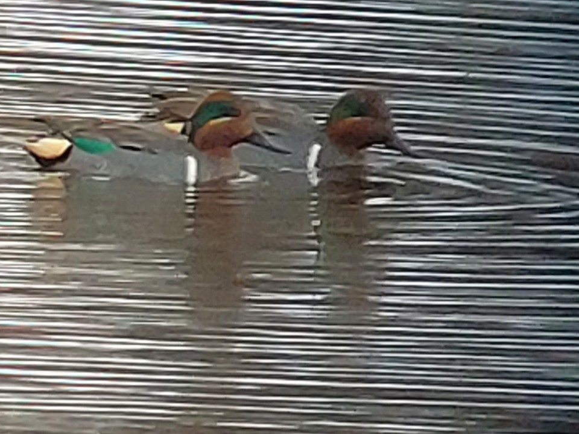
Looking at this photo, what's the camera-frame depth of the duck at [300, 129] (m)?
approx. 2.42m
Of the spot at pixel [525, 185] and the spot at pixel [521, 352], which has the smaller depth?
the spot at pixel [521, 352]
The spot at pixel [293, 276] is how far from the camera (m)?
approx. 2.11m
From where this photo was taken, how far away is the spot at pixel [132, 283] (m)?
approx. 2.08m
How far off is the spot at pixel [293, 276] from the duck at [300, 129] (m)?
approx. 0.34m
